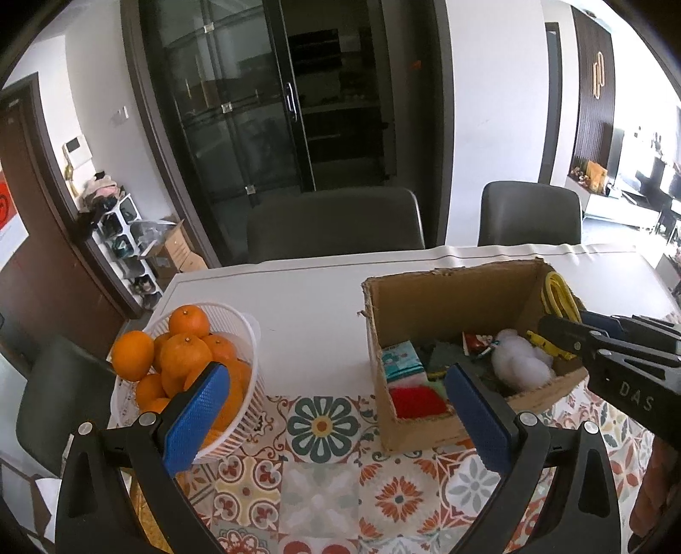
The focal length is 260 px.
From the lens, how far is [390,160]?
4.443 feet

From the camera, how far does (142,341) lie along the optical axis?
12.06 inches

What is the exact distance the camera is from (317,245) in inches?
21.17

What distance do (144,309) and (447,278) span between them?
206.2 centimetres

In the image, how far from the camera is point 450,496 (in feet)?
0.686

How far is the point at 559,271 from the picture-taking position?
417 millimetres

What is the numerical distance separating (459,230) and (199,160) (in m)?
1.563

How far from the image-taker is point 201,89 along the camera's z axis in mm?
915

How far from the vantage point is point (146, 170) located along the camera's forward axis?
43.27 inches

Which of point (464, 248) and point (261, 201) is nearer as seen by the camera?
point (464, 248)

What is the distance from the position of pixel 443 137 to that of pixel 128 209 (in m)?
1.820

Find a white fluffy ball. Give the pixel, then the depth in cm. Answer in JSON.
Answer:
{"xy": [522, 362], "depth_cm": 21.2}

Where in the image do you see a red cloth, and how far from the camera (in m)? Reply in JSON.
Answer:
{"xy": [415, 401], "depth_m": 0.248}

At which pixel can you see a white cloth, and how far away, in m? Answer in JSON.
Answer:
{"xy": [298, 298], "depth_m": 0.465}

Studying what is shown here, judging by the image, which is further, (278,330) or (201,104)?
(201,104)

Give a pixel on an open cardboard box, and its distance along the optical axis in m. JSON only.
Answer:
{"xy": [447, 294], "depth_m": 0.270}

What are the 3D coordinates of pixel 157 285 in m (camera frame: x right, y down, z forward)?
(-1.232, -0.031, 1.485)

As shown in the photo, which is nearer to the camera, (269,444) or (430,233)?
(269,444)

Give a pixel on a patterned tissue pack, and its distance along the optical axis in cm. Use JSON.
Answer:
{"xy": [400, 360], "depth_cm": 29.1}

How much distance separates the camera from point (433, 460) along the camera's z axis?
0.248 metres

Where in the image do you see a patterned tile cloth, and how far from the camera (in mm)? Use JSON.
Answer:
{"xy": [341, 490], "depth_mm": 238}

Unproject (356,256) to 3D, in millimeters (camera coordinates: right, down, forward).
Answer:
(38, -68, 528)

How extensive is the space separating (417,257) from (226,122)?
1.235m
